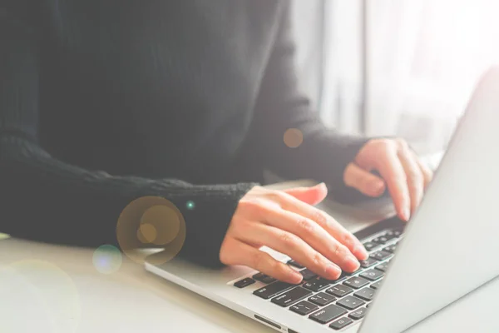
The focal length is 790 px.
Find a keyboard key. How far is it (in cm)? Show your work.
Position in the image: (328, 314)
Edge pixels: (308, 317), (345, 310)
Size in the image = sqrt((345 - 308)**2 + (317 - 310)**2) = 38 px
True size ~ 3.2 cm
Distance = focal length * true size / size in the image = 790 * 3.2 / 38 = 66.5 cm
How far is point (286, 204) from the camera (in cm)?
83.1
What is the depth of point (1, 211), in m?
0.882
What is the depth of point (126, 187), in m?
0.861
